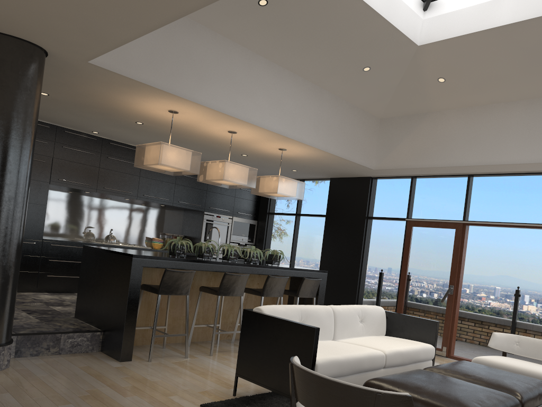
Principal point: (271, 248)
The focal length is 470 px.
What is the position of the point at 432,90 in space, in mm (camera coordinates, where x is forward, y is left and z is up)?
(6365, -2196, 2142)

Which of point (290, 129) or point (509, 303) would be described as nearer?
point (290, 129)

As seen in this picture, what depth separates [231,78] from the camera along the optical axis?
5.29 meters

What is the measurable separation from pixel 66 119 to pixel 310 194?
14.9ft

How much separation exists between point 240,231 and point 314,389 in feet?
24.2

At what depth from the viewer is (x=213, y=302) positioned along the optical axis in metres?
6.10

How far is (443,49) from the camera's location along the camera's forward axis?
5554 mm

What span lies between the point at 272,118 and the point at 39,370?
3769 millimetres

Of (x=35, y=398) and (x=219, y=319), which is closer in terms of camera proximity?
(x=35, y=398)

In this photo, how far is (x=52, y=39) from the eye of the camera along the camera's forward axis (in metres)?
3.74

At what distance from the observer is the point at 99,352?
4885mm

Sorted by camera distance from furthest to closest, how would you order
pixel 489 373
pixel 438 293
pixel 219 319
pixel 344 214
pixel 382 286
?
1. pixel 344 214
2. pixel 382 286
3. pixel 438 293
4. pixel 219 319
5. pixel 489 373

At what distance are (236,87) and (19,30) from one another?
233 cm

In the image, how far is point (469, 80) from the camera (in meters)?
5.92

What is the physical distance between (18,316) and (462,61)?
5.93m

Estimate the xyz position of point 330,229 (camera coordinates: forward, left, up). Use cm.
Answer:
(860, -110, 34)

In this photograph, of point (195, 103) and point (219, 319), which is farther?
point (219, 319)

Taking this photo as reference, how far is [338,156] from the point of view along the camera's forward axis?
6777mm

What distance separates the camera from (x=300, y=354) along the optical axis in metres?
3.51

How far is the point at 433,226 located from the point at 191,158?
3.95m

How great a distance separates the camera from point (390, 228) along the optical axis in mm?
7843

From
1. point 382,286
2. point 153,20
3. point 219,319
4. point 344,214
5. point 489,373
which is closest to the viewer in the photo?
point 153,20

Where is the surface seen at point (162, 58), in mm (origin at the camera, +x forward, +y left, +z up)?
(4661, 1085, 1896)
